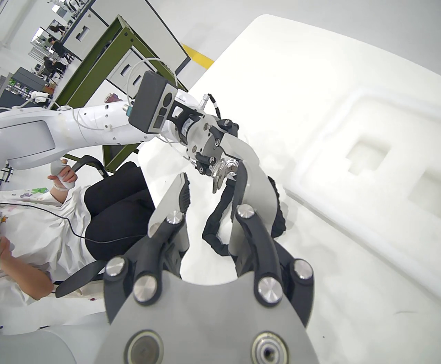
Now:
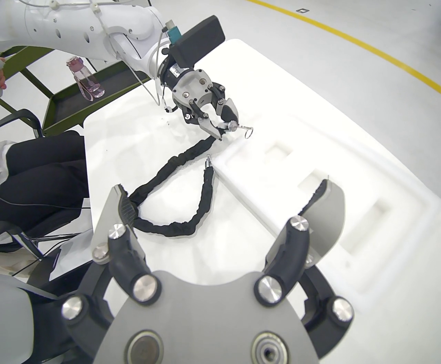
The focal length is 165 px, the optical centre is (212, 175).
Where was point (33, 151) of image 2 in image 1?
[104, 191]
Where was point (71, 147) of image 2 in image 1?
[133, 180]
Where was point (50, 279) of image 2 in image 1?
hidden
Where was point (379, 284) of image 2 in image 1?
out of view
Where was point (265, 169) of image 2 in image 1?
[356, 180]
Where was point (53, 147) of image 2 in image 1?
[119, 184]
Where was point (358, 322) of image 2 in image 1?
out of view
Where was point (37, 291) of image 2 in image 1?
hidden
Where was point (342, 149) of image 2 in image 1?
out of view
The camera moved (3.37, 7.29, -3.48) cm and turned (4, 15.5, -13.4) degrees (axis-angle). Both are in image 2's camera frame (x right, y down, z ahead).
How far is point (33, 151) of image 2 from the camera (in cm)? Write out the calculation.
Match in image 1: (104, 191)
Lens distortion: too large to triangulate
Estimated depth ≈ 56.4 cm
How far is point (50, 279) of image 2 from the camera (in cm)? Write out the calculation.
Match in image 1: hidden, so can't triangulate
Estimated depth ≈ 56.3 cm
